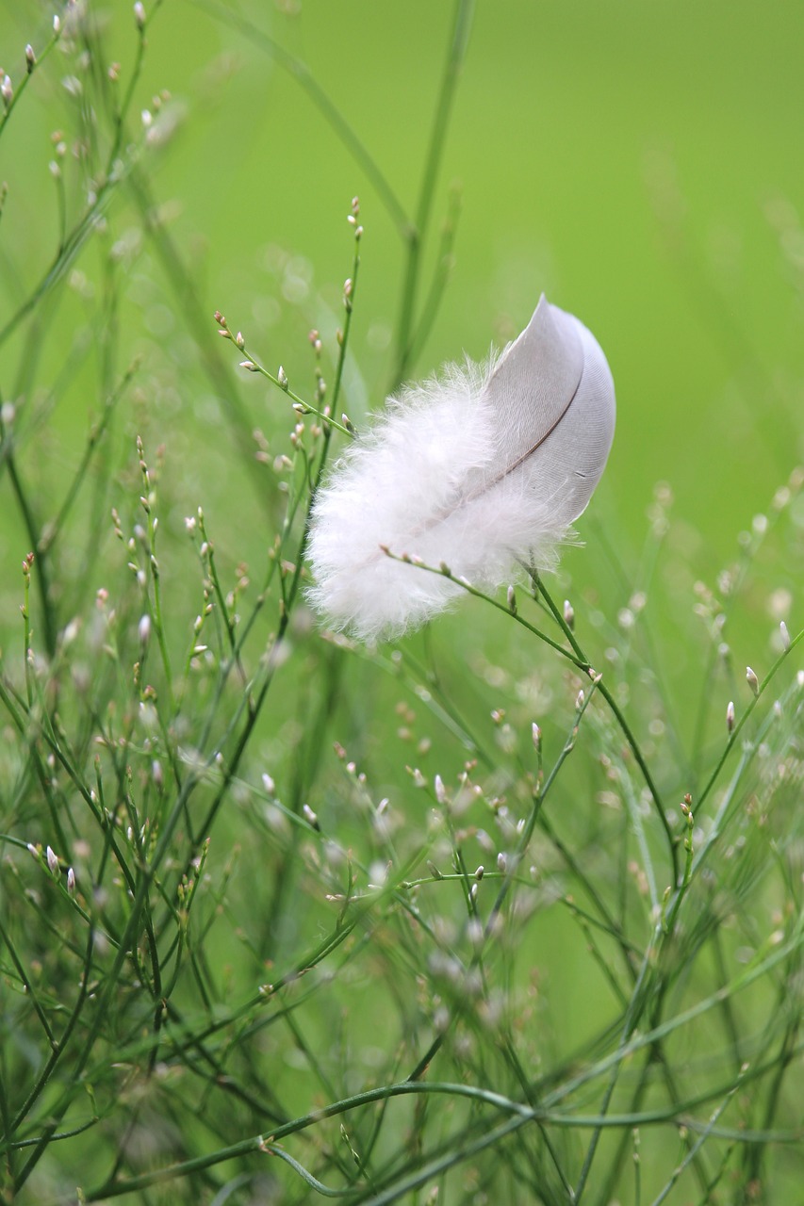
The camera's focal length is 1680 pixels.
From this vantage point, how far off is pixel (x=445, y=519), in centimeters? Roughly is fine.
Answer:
Pixel (x=445, y=519) sits about 22 centimeters away.
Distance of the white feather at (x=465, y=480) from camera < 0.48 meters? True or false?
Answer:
true
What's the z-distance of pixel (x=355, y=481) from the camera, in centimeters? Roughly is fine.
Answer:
Estimated at 22 centimeters.
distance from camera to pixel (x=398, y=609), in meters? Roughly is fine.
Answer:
It's 0.22 meters away.
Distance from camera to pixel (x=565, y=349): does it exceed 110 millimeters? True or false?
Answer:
true
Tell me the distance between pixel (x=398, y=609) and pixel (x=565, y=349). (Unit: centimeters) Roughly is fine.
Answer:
About 4 centimeters.
